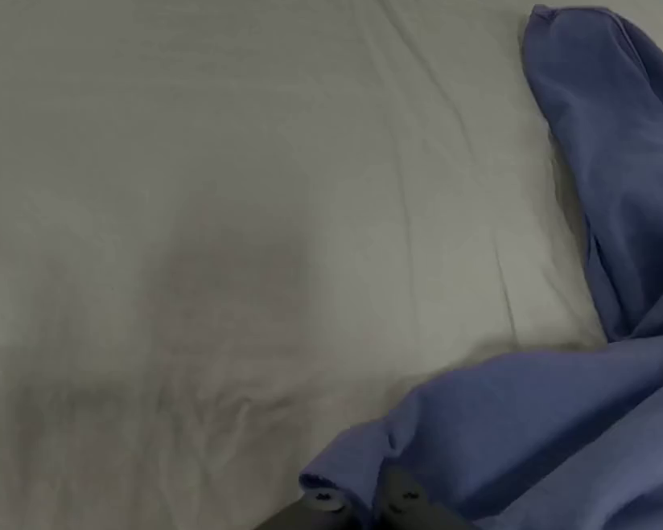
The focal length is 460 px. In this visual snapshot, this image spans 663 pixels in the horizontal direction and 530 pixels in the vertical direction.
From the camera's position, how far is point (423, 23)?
0.228 metres

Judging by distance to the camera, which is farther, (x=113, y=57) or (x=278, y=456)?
(x=113, y=57)

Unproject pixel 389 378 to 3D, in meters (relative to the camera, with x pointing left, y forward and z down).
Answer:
(-0.016, 0.126, 0.032)

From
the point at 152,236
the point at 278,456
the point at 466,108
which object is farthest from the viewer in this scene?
the point at 466,108

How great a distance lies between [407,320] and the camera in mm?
135

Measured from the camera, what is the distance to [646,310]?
15.3cm

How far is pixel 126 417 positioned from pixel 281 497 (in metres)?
0.045

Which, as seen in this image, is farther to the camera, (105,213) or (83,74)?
(83,74)

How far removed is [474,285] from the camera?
0.478 ft

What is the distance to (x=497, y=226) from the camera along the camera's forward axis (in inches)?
6.32

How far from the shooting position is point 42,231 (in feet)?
0.424

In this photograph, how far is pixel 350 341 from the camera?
12.9cm

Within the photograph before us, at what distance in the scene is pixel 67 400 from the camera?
10.7cm

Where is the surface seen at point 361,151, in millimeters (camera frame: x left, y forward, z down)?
(-11, 167, -42)

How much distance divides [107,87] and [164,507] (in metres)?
0.155

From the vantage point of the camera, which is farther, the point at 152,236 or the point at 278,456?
the point at 152,236

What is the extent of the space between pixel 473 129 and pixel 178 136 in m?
0.121

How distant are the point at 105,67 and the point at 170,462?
0.159 m

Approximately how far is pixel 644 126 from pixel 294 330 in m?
0.199

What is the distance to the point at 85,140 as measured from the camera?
150 mm

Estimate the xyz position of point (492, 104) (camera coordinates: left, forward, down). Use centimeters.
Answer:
(-7.5, 19.9, -7.6)

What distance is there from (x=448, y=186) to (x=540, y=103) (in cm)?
9.1

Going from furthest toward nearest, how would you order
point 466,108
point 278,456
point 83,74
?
point 466,108 → point 83,74 → point 278,456
